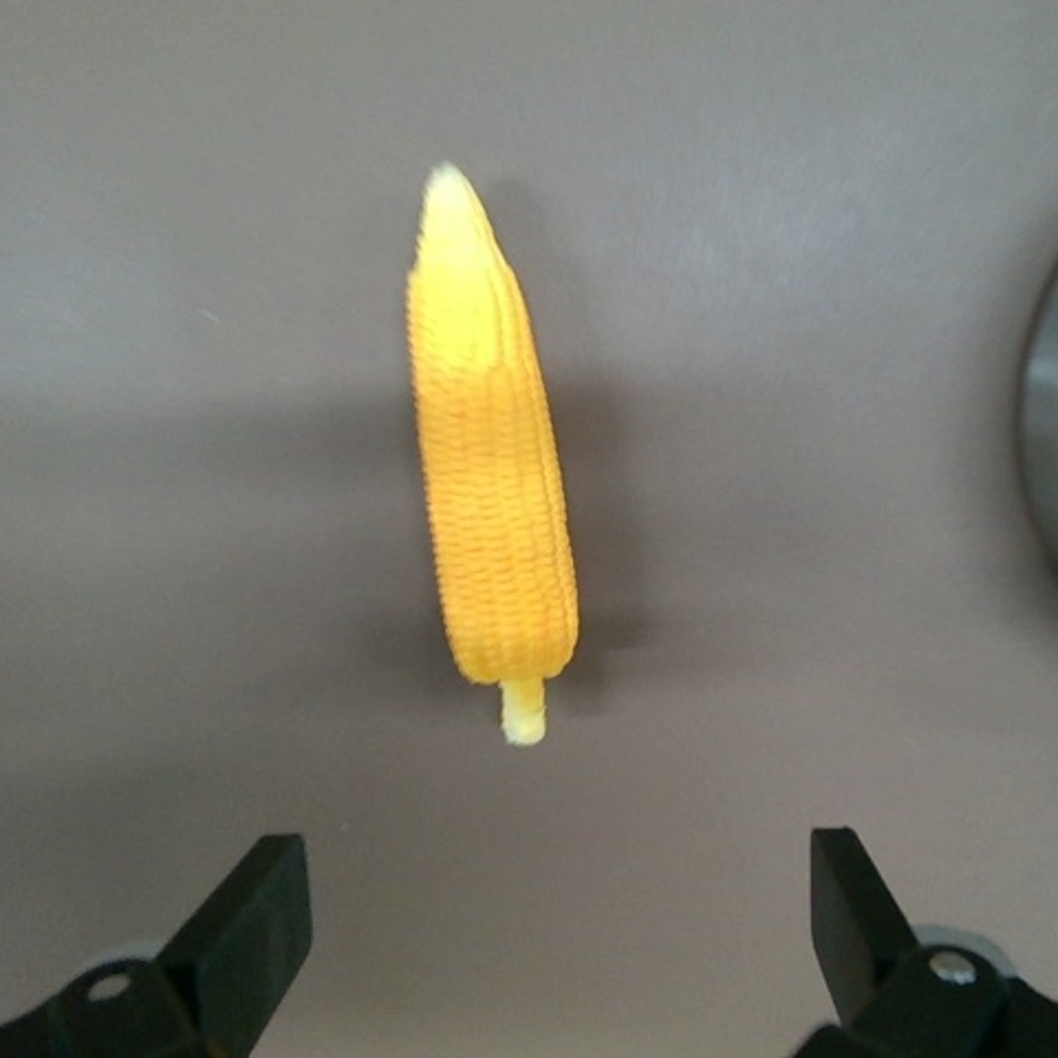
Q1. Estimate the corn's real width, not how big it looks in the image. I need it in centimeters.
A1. 4.5

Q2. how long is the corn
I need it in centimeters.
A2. 21.3

